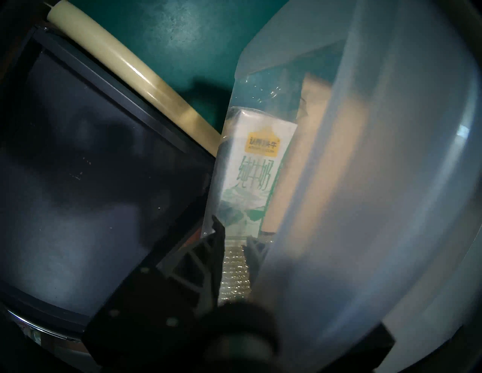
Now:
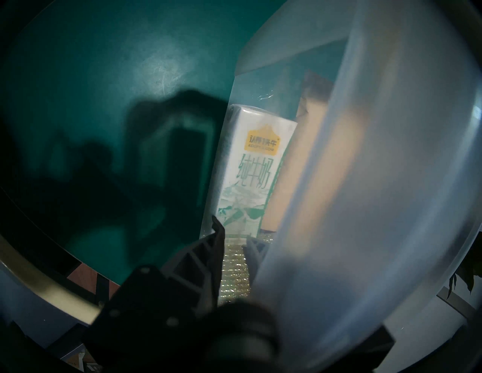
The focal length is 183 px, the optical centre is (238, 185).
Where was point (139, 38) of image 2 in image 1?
out of view
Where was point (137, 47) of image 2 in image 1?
out of view
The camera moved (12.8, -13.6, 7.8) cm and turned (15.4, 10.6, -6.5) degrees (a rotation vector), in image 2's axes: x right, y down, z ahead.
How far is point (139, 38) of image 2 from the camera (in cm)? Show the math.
Same point in image 1: out of view, so can't triangulate
Depth ≈ 20.4 cm
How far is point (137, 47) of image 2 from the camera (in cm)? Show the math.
Same point in image 1: out of view, so can't triangulate
Depth ≈ 20.8 cm
